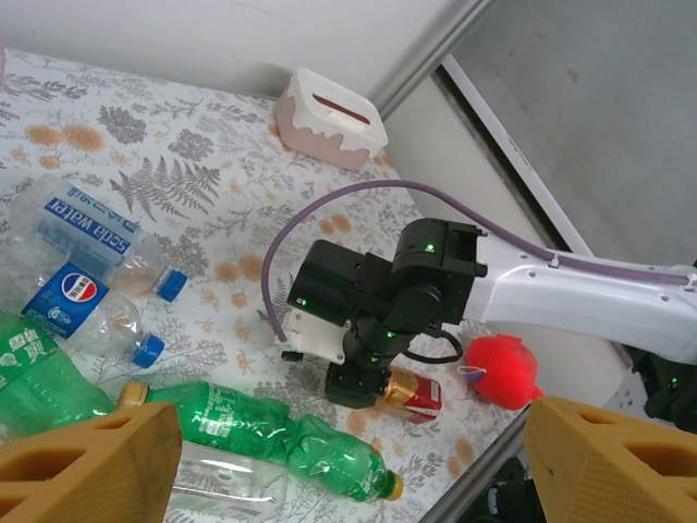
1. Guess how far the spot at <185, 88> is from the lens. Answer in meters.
Looks like 0.663 m.
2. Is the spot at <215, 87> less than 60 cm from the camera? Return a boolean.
False
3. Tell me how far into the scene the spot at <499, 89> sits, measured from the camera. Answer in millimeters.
Estimated at 886 mm.
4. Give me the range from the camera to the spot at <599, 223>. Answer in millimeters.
Looks like 799 mm.
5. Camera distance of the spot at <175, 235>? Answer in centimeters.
Around 51.6 cm.
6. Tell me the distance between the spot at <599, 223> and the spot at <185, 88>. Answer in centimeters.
Roughly 76.5 cm in a straight line.
